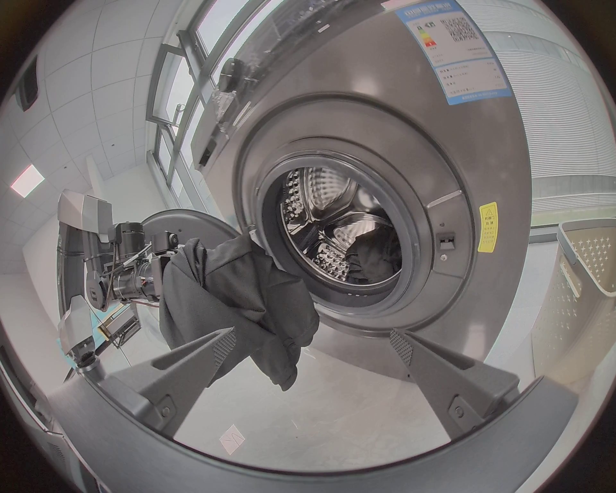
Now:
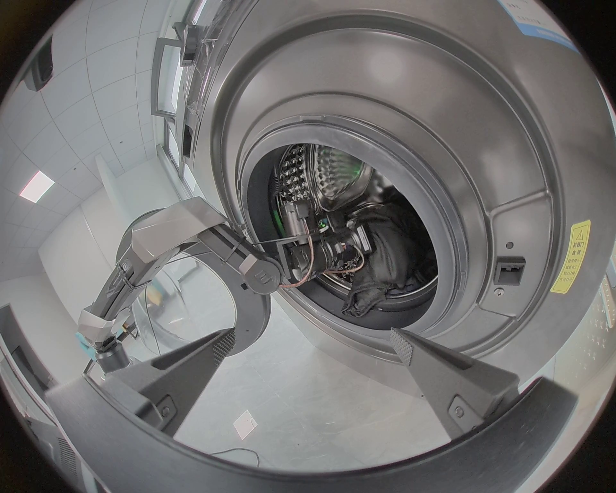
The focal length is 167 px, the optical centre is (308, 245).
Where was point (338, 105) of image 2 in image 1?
[337, 145]
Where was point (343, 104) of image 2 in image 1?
[340, 145]
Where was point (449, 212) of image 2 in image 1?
[401, 207]
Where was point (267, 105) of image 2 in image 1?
[288, 137]
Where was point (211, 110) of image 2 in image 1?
[238, 131]
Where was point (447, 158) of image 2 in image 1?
[397, 177]
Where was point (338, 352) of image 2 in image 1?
[329, 343]
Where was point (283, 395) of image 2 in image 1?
[278, 391]
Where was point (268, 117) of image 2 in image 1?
[288, 145]
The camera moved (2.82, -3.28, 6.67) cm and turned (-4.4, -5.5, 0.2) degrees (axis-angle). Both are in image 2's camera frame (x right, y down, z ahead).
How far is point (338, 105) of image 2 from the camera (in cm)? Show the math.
Match in image 1: (337, 145)
Lens distortion: too large to triangulate
Estimated depth ≈ 8.8 cm
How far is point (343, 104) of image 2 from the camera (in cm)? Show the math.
Match in image 1: (340, 145)
Lens distortion: too large to triangulate
Estimated depth ≈ 8.5 cm
